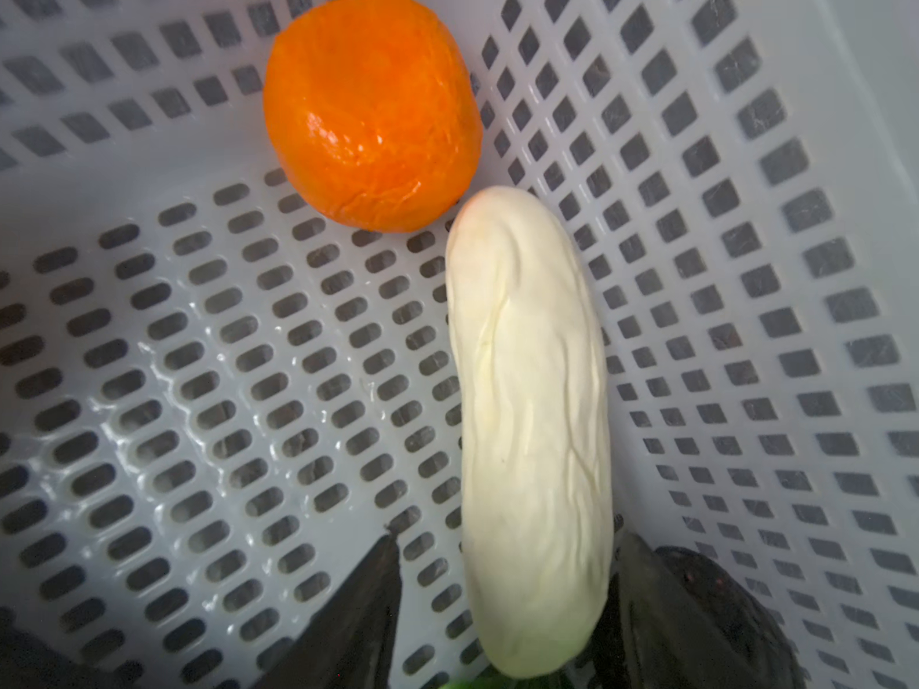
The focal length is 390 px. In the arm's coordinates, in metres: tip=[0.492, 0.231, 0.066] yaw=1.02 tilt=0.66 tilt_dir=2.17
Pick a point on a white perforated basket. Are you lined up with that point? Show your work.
White perforated basket: pixel (203, 416)
Spot straight below the gripper: (499, 552)
Offset right in the image ≈ -0.082 m
Offset up in the image ≈ 0.031 m
Image right, in the arm's axes = (cos(yaw), sin(yaw)) = (cos(1.02), sin(1.02)) = (0.523, 0.852)
Image up, in the arm's axes = (-sin(yaw), cos(yaw)) = (-0.852, 0.523)
Move = offset right · image right + offset up · image up = -0.082 · (0.523, 0.852) + 0.031 · (-0.852, 0.523) = (-0.069, -0.054) m
Target = tip + move = (0.492, 0.231) + (-0.069, -0.054) = (0.423, 0.177) m
Length of the move = √((-0.069)² + (-0.054)²) = 0.088 m
Lined up (within 0.02 m)? 0.088 ≥ 0.02, so no
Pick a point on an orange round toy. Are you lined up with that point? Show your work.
Orange round toy: pixel (369, 102)
Spot straight below the gripper: (499, 552)
Offset right in the image ≈ -0.035 m
Offset up in the image ≈ 0.103 m
Image right, in the arm's axes = (cos(yaw), sin(yaw)) = (cos(1.02), sin(1.02)) = (0.523, 0.852)
Image up, in the arm's axes = (-sin(yaw), cos(yaw)) = (-0.852, 0.523)
Move = offset right · image right + offset up · image up = -0.035 · (0.523, 0.852) + 0.103 · (-0.852, 0.523) = (-0.106, 0.024) m
Target = tip + move = (0.492, 0.231) + (-0.106, 0.024) = (0.386, 0.255) m
Length of the move = √((-0.106)² + 0.024²) = 0.109 m
Lined up (within 0.02 m)? 0.109 ≥ 0.02, so no
